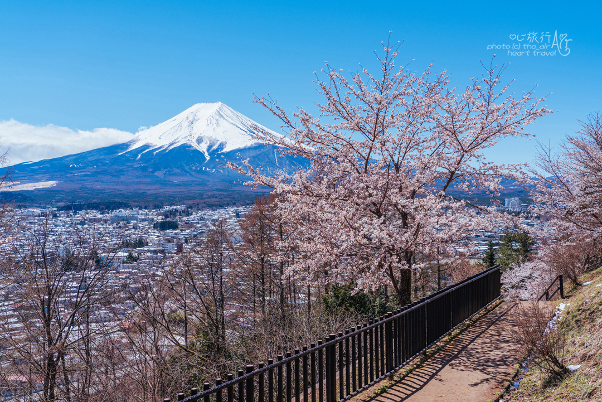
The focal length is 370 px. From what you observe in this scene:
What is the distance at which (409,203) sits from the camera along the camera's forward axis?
8.55 m

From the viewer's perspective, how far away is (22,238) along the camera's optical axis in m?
14.5

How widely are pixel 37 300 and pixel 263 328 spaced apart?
7.30 meters

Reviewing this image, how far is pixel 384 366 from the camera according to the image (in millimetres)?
5699

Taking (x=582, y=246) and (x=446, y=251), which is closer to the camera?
(x=446, y=251)

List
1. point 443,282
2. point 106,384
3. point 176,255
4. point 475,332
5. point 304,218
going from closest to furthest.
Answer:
point 475,332, point 106,384, point 304,218, point 176,255, point 443,282

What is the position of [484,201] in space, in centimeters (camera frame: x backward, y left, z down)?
(-1134, -557, 0)

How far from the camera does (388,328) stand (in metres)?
5.39

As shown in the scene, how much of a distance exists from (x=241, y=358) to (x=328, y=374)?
37.9ft

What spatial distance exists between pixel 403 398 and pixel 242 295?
18.3 metres

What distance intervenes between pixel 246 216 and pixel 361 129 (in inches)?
474

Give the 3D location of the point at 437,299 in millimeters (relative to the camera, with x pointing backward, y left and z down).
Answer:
(-6809, -2492, 1797)

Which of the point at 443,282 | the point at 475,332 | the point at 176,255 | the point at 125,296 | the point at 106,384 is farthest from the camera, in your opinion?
the point at 443,282

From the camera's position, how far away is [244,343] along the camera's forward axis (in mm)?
14516

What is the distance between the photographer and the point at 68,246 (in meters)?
13.5

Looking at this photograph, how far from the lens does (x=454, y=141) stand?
31.3 ft

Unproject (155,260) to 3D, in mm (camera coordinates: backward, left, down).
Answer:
(-20406, 7956, 3225)

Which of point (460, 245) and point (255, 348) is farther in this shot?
point (255, 348)

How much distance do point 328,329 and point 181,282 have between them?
8.19 m

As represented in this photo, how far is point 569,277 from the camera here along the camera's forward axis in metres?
12.6

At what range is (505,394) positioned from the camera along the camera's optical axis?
4.89m

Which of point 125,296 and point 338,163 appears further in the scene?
point 125,296

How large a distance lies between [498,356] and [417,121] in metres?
6.03
